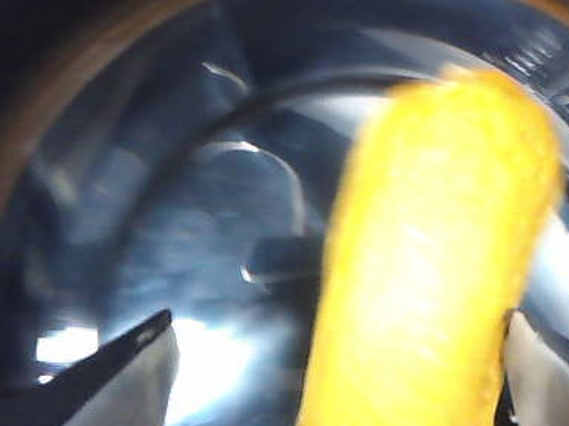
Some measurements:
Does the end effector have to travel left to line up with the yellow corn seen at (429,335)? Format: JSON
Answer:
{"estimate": false}
